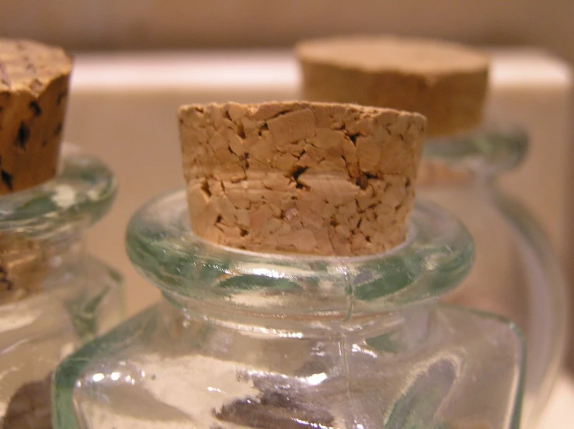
how big is the jar rim at pixel 298,273 lengthwise
(Unit: metres) No need to be exact.

0.03 m.

closest to cam between the jar rim at pixel 298,273 and the cork top surface at pixel 392,54?

The jar rim.

What's the biggest dimension of the cork top surface at pixel 392,54? (Unit: metres) No need to be exact.

0.03 m.

So how far away from us is the jar neck at pixel 309,324 in this picture? (Unit: metres) No need to be exact.

0.10 m.

Actual length of the jar neck at pixel 309,324, please. (Unit: metres) No need to be exact.

0.03 m.

what depth is the cork stopper at pixel 300,176 at
(Unit: metres) No need to be exact.

0.10 m.

